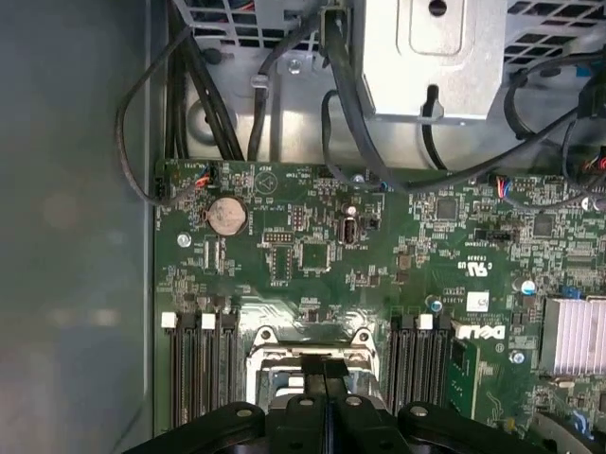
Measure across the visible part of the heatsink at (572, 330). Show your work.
Real size ~ 4.5 cm
Opposite edges: (572, 299), (572, 375)
Apparent size = 375 - 299 = 76 px
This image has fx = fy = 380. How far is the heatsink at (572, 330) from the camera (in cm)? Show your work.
Distance from the camera = focal length * real size / apparent size = 380 * 4.5 / 76 = 22.5 cm
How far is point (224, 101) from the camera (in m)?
0.222
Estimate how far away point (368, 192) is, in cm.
21.2
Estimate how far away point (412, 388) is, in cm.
22.0
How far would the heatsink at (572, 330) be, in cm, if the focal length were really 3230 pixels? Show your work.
Distance from the camera = focal length * real size / apparent size = 3230 * 4.5 / 76 = 191.2 cm
